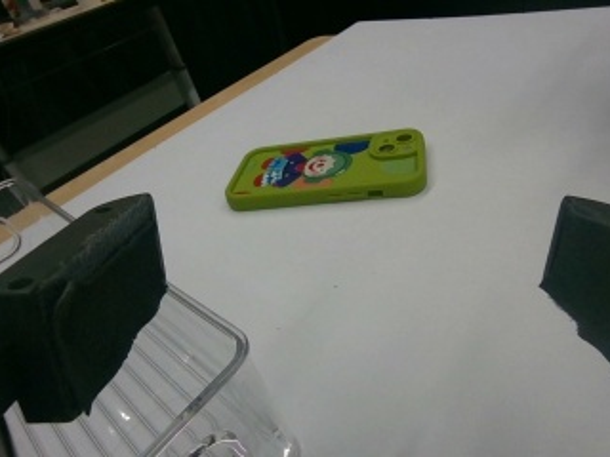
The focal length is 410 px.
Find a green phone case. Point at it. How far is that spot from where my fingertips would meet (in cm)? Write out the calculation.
Where the fingertips would meet: pixel (361, 252), depth ≈ 11.2 cm
Green phone case: pixel (359, 166), depth ≈ 30.5 cm
Forward = object depth - fingertip depth = 30.5 - 11.2 = 19.3 cm
Right of the fingertips ≈ 1.7 cm
Down from the fingertips ≈ -5.2 cm
Straight-line distance = sqrt(forward^2 + right^2 + down^2) = sqrt(19.3^2 + 1.7^2 + (-5.2)^2) = 20.1 cm
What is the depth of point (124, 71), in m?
1.74
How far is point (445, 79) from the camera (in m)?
0.42
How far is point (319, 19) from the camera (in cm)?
138.0
